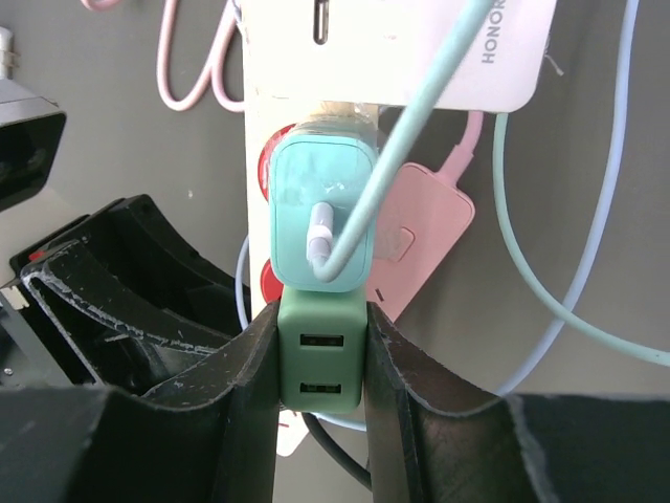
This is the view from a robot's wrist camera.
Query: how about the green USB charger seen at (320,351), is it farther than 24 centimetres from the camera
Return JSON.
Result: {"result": false}
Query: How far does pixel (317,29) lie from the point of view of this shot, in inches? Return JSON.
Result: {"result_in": 3.9}
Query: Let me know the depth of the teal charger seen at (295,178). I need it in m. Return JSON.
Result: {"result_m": 0.108}
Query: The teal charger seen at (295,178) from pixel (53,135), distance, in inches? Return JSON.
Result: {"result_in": 4.8}
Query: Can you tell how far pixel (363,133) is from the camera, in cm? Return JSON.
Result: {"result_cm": 11.5}
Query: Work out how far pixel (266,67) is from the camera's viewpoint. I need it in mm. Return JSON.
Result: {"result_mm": 105}
